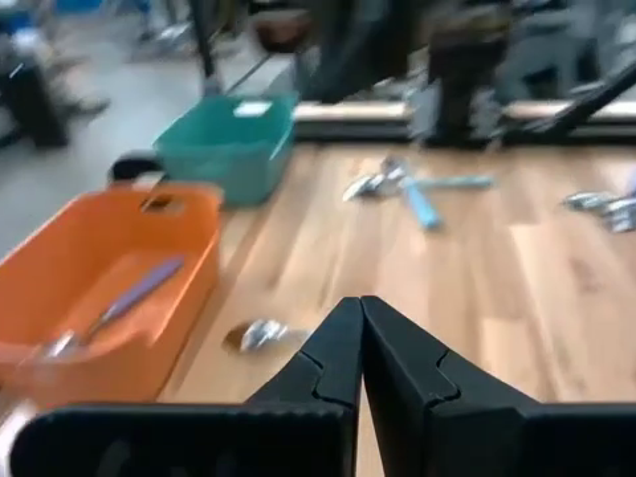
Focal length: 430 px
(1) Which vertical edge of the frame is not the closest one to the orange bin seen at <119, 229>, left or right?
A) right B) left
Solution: A
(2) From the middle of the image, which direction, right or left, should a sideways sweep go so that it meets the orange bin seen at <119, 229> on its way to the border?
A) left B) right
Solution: A
